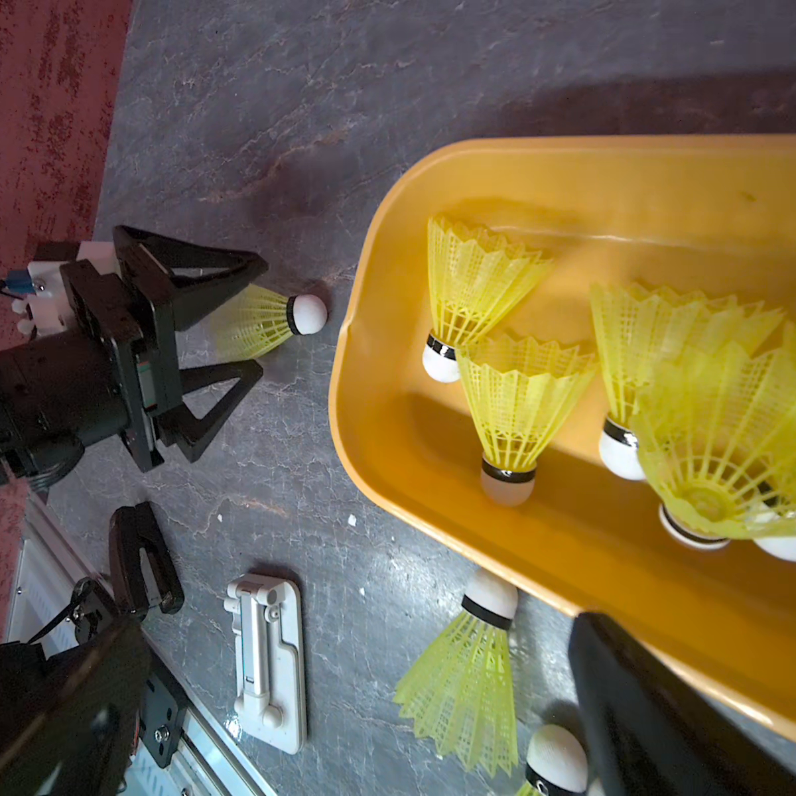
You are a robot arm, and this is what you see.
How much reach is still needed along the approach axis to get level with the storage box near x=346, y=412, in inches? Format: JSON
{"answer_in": 5.9}
